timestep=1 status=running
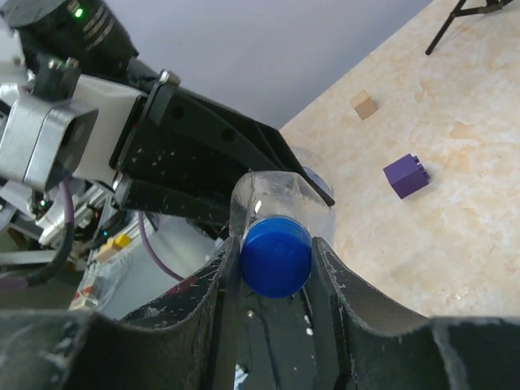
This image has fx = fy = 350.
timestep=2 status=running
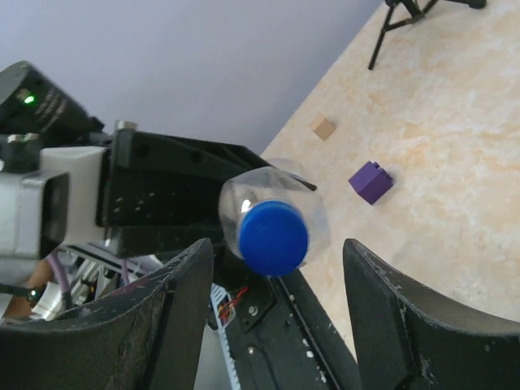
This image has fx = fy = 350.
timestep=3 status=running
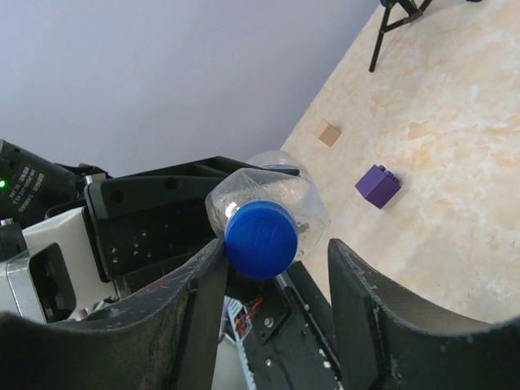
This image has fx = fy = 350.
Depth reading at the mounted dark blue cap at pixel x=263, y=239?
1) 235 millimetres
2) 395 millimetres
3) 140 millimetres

3)

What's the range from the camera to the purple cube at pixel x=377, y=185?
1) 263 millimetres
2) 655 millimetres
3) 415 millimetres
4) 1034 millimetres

3)

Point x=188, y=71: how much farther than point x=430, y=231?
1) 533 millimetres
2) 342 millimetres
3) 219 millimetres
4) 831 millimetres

2)

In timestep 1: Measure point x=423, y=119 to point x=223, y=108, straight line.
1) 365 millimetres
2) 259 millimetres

1)

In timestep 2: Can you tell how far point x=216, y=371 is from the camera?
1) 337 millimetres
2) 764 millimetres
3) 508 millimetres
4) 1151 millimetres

3)

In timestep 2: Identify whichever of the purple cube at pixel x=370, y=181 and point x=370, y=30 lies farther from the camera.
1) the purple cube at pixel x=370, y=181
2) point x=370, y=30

2)

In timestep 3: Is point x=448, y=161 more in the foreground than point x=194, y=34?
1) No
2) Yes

2)

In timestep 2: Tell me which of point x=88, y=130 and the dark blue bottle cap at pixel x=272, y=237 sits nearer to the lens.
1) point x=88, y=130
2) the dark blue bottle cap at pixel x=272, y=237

2)

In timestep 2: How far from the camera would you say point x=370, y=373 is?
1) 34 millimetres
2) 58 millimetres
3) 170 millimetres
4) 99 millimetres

4)

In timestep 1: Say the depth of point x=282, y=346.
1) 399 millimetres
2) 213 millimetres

1)

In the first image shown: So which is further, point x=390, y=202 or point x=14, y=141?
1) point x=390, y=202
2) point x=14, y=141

1)

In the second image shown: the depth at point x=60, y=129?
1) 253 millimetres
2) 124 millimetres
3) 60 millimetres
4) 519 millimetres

1)

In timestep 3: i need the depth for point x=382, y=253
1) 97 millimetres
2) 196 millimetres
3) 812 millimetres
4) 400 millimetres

4)

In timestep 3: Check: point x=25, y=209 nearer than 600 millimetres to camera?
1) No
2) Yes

2)

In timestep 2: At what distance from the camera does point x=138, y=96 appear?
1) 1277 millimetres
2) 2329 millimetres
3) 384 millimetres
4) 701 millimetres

4)

